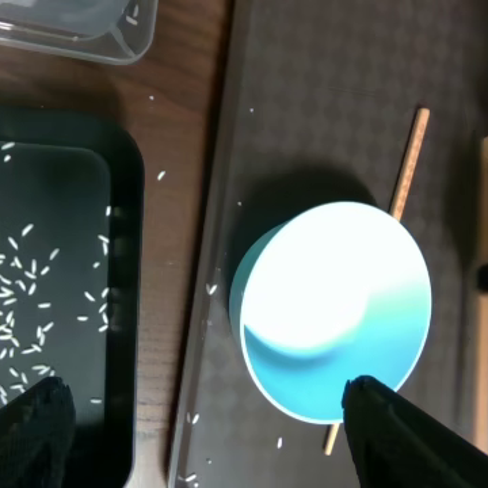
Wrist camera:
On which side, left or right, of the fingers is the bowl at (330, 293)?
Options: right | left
right
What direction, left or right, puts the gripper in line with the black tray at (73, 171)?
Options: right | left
left
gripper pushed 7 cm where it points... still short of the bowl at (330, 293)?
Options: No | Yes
Yes
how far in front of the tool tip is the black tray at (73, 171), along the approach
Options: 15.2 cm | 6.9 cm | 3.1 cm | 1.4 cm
15.2 cm
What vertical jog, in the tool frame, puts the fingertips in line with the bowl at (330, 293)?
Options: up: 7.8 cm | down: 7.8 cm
down: 7.8 cm
